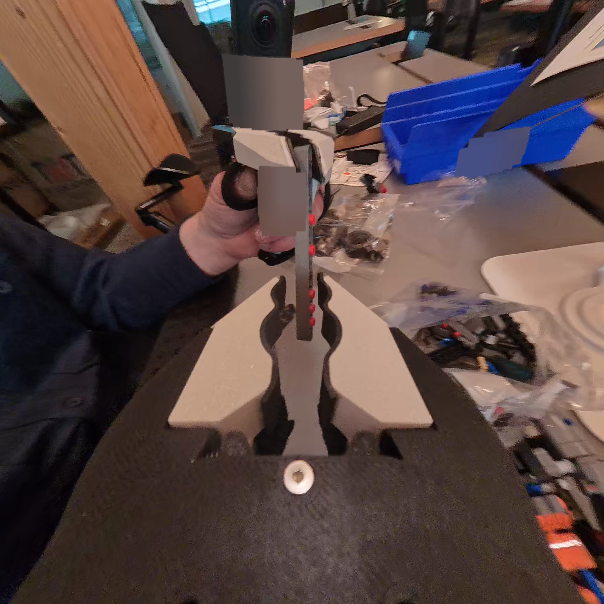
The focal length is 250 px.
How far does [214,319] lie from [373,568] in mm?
319

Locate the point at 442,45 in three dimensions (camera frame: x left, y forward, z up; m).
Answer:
(-0.689, 1.243, 1.258)

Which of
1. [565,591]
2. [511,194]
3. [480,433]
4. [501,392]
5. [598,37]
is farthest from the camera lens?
[511,194]

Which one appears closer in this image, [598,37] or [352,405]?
[352,405]

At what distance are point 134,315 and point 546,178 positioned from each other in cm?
69.0

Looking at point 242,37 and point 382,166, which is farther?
point 382,166

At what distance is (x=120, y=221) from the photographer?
2.302 m

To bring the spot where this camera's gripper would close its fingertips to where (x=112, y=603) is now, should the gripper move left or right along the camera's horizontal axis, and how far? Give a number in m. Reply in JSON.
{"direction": "left", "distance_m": 0.027}

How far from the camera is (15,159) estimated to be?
210.6cm

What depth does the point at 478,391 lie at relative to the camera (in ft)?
0.599

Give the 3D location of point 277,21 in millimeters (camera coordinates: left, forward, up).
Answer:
(17, 184, 204)

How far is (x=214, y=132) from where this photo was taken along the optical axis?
175 millimetres

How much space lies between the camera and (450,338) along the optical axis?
0.262 metres

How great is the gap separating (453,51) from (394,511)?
196.63 inches

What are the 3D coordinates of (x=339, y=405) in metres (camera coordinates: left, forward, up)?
(-0.010, 0.070, -0.029)

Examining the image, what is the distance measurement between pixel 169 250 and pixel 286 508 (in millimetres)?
330

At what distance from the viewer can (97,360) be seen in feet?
1.122

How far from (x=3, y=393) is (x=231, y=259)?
271 mm

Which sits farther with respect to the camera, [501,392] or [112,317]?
[112,317]

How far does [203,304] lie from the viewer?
354 mm

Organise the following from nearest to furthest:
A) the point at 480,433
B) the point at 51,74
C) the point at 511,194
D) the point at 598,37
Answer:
the point at 480,433
the point at 598,37
the point at 511,194
the point at 51,74

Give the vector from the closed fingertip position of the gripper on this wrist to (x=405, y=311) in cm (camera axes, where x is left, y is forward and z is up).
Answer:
(-10.5, 10.8, -2.4)

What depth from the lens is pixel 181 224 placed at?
11.99 inches

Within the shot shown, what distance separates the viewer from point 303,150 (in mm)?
127

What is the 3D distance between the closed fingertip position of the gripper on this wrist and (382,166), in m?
0.514

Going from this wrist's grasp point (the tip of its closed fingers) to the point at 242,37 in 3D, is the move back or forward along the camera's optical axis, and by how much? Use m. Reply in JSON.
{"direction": "forward", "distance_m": 0.035}

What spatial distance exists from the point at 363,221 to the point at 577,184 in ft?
1.125
